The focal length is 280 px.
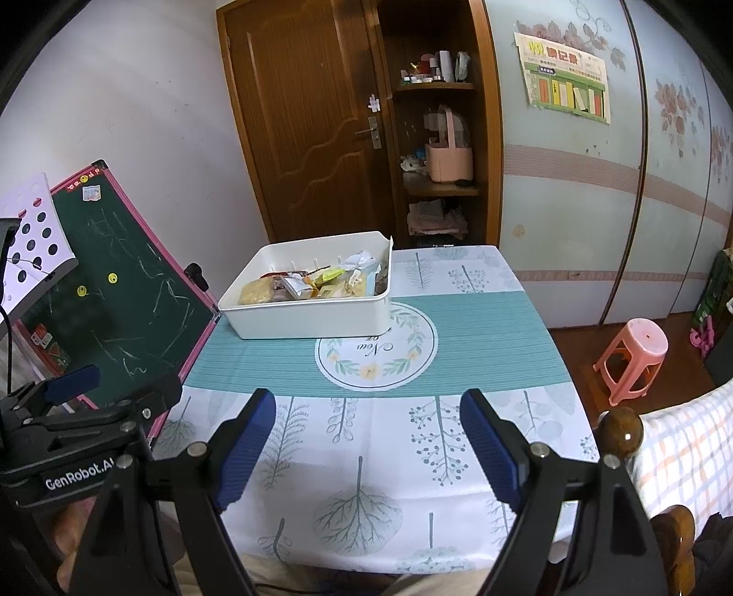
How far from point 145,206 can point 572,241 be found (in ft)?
5.601

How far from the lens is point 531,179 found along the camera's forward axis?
801mm

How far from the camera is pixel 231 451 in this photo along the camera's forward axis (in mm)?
77

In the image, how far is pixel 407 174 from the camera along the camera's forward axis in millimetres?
1190

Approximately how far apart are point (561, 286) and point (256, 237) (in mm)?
1711

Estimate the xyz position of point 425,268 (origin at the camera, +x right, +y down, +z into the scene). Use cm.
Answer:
(12.9, -10.4, 60.7)

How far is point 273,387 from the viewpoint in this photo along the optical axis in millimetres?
411

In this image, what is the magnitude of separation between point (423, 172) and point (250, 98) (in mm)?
1105

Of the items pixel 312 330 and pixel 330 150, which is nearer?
pixel 312 330

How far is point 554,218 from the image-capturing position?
87.9cm

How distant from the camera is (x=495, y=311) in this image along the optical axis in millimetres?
466

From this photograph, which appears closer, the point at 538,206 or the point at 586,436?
the point at 586,436

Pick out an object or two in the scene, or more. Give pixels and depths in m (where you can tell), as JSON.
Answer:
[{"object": "packets", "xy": [319, 281], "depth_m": 0.556}, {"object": "pink stool", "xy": [633, 355]}]

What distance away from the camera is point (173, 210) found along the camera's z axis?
899 mm

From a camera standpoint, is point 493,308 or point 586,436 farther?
point 493,308

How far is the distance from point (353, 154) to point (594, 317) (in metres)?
1.614

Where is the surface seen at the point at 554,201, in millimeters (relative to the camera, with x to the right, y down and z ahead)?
(714, -437, 834)

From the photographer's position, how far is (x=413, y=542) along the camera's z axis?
218 millimetres
